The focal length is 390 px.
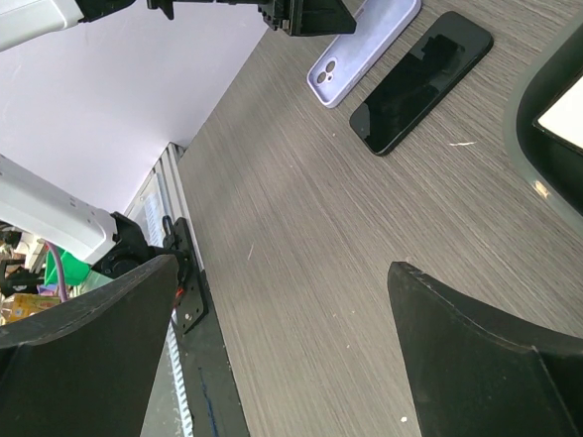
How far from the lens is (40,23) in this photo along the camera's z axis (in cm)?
33.1

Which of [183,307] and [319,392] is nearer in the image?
[319,392]

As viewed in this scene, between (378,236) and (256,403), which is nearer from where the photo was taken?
(378,236)

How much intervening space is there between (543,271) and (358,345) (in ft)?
0.555

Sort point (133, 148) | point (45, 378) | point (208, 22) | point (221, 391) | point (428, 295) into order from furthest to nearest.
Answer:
1. point (133, 148)
2. point (208, 22)
3. point (221, 391)
4. point (428, 295)
5. point (45, 378)

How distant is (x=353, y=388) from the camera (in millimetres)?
357

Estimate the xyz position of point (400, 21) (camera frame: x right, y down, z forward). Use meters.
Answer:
(0.116, -0.211, 0.415)

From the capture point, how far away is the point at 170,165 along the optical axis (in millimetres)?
777

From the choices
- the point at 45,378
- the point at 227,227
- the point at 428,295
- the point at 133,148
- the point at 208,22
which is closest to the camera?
the point at 45,378

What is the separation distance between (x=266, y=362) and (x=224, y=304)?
11.8cm

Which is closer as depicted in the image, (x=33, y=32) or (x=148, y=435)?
(x=33, y=32)

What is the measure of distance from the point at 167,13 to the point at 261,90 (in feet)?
0.788

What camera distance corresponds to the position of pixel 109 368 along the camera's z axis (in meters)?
0.094

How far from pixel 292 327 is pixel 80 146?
58.0cm

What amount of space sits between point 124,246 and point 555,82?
1.635 ft

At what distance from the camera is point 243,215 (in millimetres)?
554

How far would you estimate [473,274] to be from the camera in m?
0.306

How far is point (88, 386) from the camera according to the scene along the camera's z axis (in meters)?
0.084

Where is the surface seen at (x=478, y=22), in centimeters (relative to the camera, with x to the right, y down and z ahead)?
(17.3, -18.1, 35.8)

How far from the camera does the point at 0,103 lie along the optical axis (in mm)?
644

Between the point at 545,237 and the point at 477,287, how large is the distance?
6.0cm

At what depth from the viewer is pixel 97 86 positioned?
0.681m

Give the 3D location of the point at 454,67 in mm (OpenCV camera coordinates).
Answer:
(150, -138, 356)
